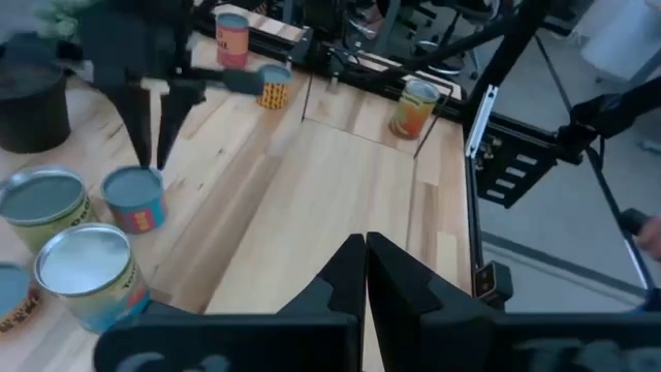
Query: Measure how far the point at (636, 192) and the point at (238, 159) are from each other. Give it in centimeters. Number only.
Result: 300.1
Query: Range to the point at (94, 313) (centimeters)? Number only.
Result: 29.7
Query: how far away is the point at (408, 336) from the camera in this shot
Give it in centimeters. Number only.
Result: 6.5
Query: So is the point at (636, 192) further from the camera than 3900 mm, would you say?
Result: No
